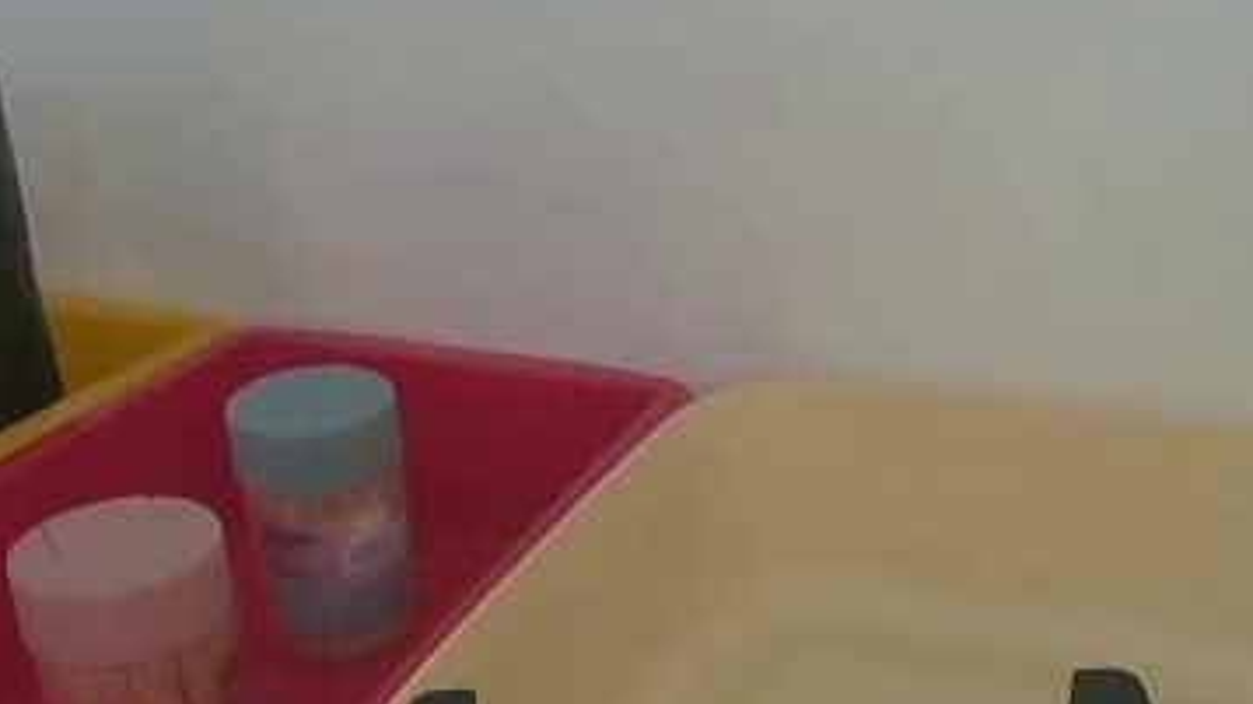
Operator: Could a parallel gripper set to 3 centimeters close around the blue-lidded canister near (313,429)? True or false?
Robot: false
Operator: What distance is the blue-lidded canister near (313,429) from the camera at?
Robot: The blue-lidded canister near (313,429) sits 38.9 centimeters from the camera.
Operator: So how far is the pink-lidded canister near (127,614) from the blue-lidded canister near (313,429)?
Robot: Straight-line distance, the pink-lidded canister near (127,614) to the blue-lidded canister near (313,429): 9.0 centimeters.
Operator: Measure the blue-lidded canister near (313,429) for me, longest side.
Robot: Measured end to end, the blue-lidded canister near (313,429) is approximately 8.7 centimeters.
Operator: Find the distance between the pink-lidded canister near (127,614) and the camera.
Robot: The distance from the camera to the pink-lidded canister near (127,614) is 31.3 centimeters.
